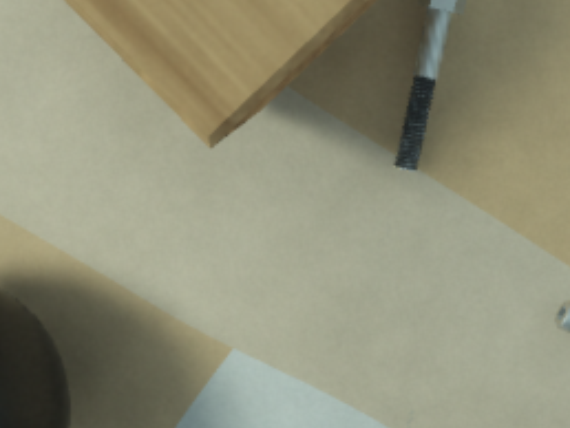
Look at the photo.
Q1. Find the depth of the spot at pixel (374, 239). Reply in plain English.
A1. 16.0 cm from the camera.

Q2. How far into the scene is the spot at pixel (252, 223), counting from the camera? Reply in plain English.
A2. The camera is 16.3 cm from the spot at pixel (252, 223).

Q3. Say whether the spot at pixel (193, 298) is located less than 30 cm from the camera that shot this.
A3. yes

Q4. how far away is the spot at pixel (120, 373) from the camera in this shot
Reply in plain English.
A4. Estimated at 17.5 cm.

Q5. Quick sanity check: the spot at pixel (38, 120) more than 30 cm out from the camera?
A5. no

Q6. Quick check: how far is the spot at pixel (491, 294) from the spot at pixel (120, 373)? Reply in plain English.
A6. It comes to 8.2 cm.

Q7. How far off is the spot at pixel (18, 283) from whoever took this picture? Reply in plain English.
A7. Estimated at 17.3 cm.

